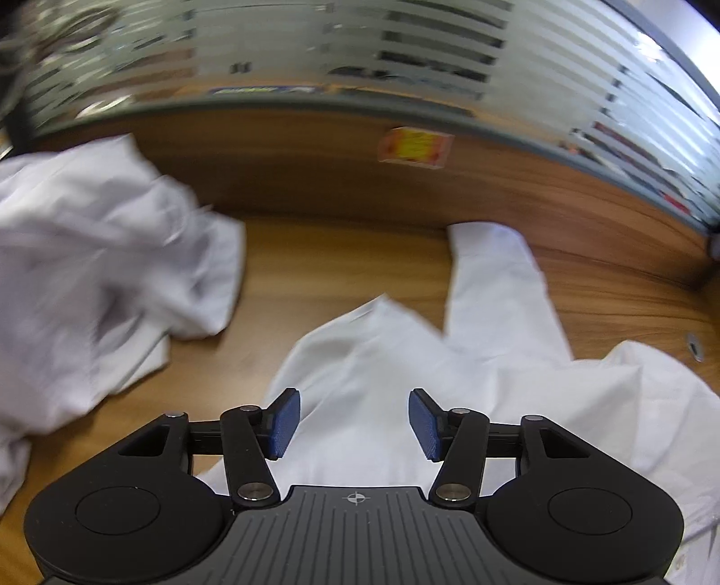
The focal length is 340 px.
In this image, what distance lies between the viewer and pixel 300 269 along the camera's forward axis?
316 mm

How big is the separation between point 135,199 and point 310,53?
0.648ft

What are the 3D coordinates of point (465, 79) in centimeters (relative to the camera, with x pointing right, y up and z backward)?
(10.2, 22.3, -25.5)

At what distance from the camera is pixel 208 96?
0.25 m

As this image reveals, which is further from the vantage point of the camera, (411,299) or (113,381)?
(411,299)

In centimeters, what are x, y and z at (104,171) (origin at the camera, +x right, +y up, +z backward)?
(-18.9, 10.5, -18.2)

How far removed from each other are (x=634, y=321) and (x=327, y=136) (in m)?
0.45

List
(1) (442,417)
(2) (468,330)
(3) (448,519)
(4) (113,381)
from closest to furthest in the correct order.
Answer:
(3) (448,519) → (1) (442,417) → (4) (113,381) → (2) (468,330)

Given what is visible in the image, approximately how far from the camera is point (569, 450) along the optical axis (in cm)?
7.4

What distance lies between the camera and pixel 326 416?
0.23 metres

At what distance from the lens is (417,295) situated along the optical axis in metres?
0.32

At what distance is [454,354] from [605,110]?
32.9cm

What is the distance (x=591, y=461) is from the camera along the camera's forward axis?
0.205ft

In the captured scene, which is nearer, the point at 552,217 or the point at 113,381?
the point at 113,381

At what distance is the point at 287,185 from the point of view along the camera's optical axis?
13.02 inches

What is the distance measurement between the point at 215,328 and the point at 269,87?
0.22 metres

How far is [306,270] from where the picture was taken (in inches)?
12.45

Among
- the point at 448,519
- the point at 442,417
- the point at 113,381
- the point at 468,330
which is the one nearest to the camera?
the point at 448,519

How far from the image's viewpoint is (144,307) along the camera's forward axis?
0.24m

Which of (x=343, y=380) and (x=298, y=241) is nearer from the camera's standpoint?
(x=343, y=380)

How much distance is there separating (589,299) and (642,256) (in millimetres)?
205

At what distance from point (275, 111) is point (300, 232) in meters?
0.13

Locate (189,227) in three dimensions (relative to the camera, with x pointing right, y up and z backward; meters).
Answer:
(-0.139, 0.070, -0.246)
